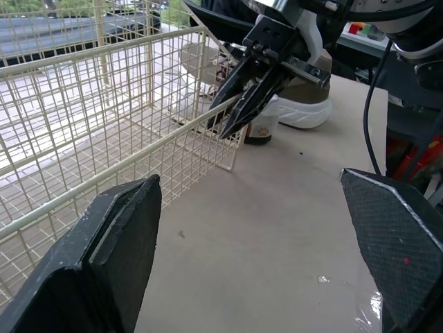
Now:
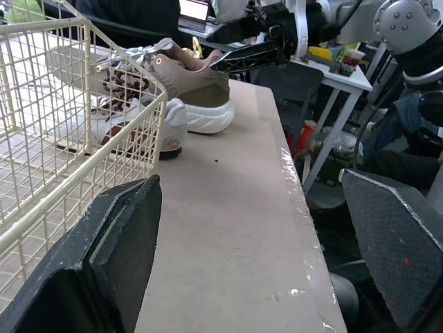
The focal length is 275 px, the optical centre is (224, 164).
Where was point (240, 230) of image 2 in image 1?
[304, 216]
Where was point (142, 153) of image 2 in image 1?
[233, 135]
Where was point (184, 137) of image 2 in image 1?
[274, 127]
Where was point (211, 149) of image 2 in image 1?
[299, 142]
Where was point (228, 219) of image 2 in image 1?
[296, 204]
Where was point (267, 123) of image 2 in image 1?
[369, 125]
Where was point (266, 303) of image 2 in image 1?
[307, 279]
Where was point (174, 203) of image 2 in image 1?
[251, 181]
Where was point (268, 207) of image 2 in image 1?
[340, 203]
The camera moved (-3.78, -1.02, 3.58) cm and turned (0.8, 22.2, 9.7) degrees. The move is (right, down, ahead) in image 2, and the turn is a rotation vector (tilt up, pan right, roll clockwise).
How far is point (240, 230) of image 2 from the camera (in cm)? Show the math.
Same point in image 1: (304, 216)
Lens distortion: small
Without the rotation = (304, 216) rotated by (-0.8, -22.2, -9.7) degrees = (203, 213)
Disparity in x = 203 − 240 = -37 px
Pixels from centre = 203 − 224 = -21 px
Depth = (focal length × move right − pixels from centre × move ahead) ÷ disparity = (275 × (-3.78) − (-21) × 3.58) ÷ (-37) = (-1039.5 − (-75.18)) ÷ (-37) = -964.32 ÷ (-37) = 26.1 cm
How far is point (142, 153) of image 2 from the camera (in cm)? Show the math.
Same point in image 1: (233, 135)
Lens distortion: small
Without the rotation = (233, 135) rotated by (-0.8, -22.2, -9.7) degrees = (118, 145)
Disparity in x = 118 − 142 = -24 px
Pixels from centre = 118 − 224 = -106 px
Depth = (focal length × move right − pixels from centre × move ahead) ÷ disparity = (275 × (-3.78) − (-106) × 3.58) ÷ (-24) = (-1039.5 − (-379.48)) ÷ (-24) = -660.02 ÷ (-24) = 27.5 cm
